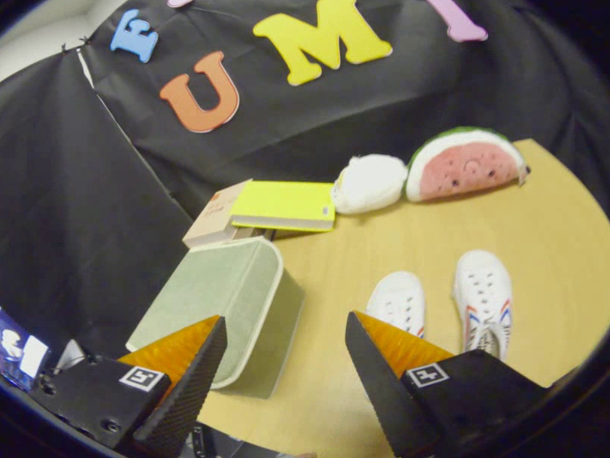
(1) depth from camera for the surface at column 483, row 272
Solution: It's about 27.0 centimeters away.
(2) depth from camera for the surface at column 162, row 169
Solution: It's about 84.5 centimeters away.
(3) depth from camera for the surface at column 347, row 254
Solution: It's about 46.7 centimeters away.
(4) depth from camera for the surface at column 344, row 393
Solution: It's about 23.8 centimeters away.
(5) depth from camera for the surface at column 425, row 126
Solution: It's about 55.8 centimeters away.
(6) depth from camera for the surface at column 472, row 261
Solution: It's about 29.7 centimeters away.
